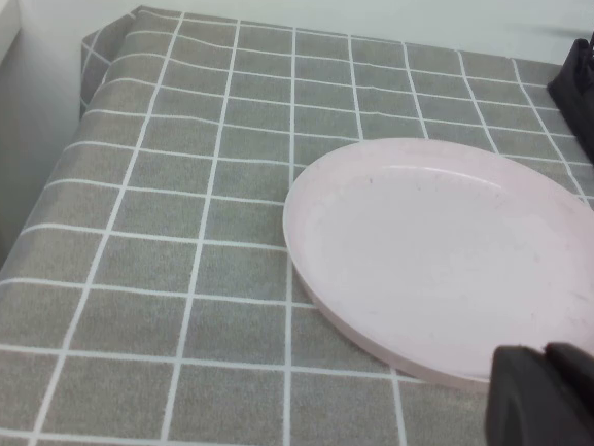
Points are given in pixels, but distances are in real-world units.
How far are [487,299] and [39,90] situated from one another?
48.8cm

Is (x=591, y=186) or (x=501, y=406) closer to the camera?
(x=501, y=406)

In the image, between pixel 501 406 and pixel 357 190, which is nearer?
pixel 501 406

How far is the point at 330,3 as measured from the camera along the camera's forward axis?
1.808 feet

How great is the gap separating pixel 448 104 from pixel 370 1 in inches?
4.84

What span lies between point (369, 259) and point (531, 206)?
126mm

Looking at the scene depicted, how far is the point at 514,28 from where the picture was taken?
555 mm

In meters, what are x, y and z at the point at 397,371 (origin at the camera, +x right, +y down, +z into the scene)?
(0.048, 0.070, 0.294)

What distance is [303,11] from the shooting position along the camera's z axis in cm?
55.7

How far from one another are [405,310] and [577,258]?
4.72 inches

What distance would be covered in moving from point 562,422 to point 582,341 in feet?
0.875

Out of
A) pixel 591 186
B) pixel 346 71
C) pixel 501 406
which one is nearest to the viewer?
pixel 501 406

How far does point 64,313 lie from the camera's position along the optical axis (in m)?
0.296

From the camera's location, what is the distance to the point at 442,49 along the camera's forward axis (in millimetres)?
575

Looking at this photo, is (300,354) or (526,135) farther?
(526,135)

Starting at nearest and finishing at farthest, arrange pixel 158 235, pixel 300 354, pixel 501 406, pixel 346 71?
1. pixel 501 406
2. pixel 300 354
3. pixel 158 235
4. pixel 346 71

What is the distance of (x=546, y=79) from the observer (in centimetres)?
55.1

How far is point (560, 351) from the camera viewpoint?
107mm

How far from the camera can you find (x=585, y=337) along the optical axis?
324 millimetres

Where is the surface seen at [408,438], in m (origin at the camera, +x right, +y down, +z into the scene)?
(0.048, 0.092, 0.267)

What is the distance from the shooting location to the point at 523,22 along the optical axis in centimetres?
55.0

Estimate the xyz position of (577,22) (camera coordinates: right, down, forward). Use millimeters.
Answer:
(243, -174, 547)
